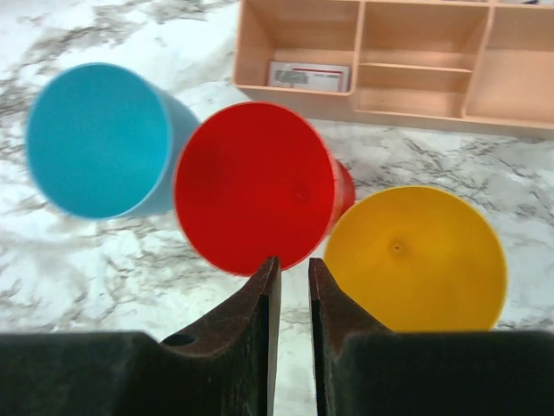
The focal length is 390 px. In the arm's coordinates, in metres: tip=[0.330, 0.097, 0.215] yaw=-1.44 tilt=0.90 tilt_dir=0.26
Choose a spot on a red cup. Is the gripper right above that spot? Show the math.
Red cup: at (264, 191)
Where the gripper would land: (344, 241)
Gap right in the image ~ -0.045 m
Gap up in the image ~ 0.038 m
Image right, in the arm's axes = (cos(yaw), sin(yaw)) = (cos(-1.44), sin(-1.44)) = (0.130, -0.991)
Image up, in the arm's axes = (-sin(yaw), cos(yaw)) = (0.991, 0.130)
Move = gap right * image right + gap up * image up = -0.045 * (0.130, -0.991) + 0.038 * (0.991, 0.130) = (0.032, 0.050) m
Target = tip + move = (0.330, 0.097) + (0.032, 0.050) = (0.362, 0.147) m
Distance to move = sqrt(0.032**2 + 0.050**2) = 0.059 m
Lined up (within 0.02 m)? 0.059 >= 0.02, so no
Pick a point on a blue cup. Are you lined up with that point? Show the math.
Blue cup: at (109, 129)
Where the gripper would land: (344, 241)
Gap right in the image ~ -0.135 m
Gap up in the image ~ 0.077 m
Image right, in the arm's axes = (cos(yaw), sin(yaw)) = (cos(-1.44), sin(-1.44)) = (0.130, -0.991)
Image up, in the arm's axes = (-sin(yaw), cos(yaw)) = (0.991, 0.130)
Move = gap right * image right + gap up * image up = -0.135 * (0.130, -0.991) + 0.077 * (0.991, 0.130) = (0.059, 0.144) m
Target = tip + move = (0.330, 0.097) + (0.059, 0.144) = (0.389, 0.241) m
Distance to move = sqrt(0.059**2 + 0.144**2) = 0.156 m
Lined up (within 0.02 m)? 0.156 >= 0.02, so no
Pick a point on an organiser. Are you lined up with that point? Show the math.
Organiser: at (490, 67)
Where the gripper would land: (344, 241)
Gap right in the image ~ 0.117 m
Gap up in the image ~ 0.134 m
Image right, in the arm's axes = (cos(yaw), sin(yaw)) = (cos(-1.44), sin(-1.44)) = (0.130, -0.991)
Image up, in the arm's axes = (-sin(yaw), cos(yaw)) = (0.991, 0.130)
Move = gap right * image right + gap up * image up = 0.117 * (0.130, -0.991) + 0.134 * (0.991, 0.130) = (0.148, -0.099) m
Target = tip + move = (0.330, 0.097) + (0.148, -0.099) = (0.478, -0.002) m
Distance to move = sqrt(0.148**2 + (-0.099)**2) = 0.178 m
Lined up (within 0.02 m)? 0.178 >= 0.02, so no
